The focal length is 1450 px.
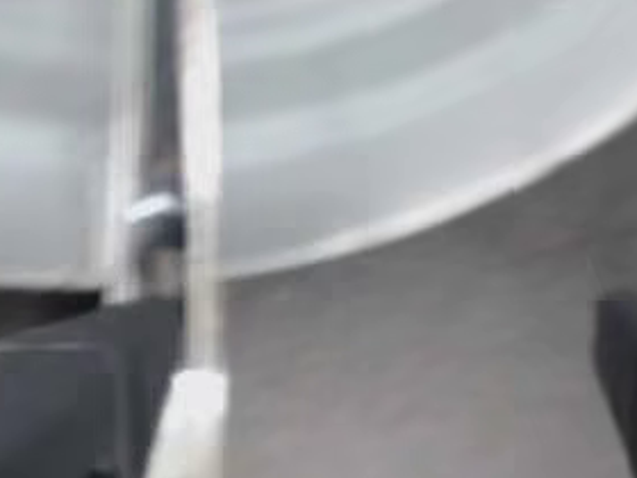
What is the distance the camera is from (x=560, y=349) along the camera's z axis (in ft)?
0.683

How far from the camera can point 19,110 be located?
0.553 ft

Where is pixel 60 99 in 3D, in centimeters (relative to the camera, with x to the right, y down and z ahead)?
(-3.0, -1.6, 17.2)

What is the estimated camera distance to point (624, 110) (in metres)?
0.189

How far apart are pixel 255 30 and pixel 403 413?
0.058 metres

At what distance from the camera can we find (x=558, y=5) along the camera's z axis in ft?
0.623

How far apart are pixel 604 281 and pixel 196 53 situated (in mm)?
70

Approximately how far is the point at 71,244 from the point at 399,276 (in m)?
0.050

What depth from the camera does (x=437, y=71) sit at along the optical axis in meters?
0.184

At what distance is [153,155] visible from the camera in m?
0.173

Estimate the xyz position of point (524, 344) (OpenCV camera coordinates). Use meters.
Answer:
(0.029, 0.015, 0.206)

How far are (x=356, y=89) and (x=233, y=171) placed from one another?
19 mm

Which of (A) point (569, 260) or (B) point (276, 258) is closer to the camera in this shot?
(B) point (276, 258)

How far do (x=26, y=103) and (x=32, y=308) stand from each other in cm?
2.8

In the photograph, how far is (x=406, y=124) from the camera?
18.1 cm

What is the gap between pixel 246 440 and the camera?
196mm

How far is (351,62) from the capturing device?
182 mm

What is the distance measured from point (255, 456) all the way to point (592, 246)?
2.22 inches

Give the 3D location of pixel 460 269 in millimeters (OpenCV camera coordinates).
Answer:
(20, 4, 201)
